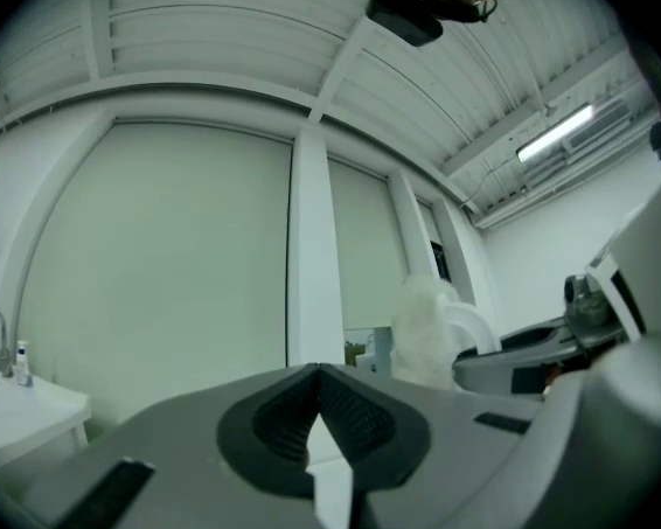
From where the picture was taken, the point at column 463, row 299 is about 1.7 metres away.
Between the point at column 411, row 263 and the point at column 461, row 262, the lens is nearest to the point at column 411, row 263.
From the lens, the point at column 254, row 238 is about 0.8 metres away.
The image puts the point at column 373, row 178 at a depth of 1.7 metres.
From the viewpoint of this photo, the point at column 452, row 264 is 1.8 metres away.
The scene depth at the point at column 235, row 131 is 1.1 metres.
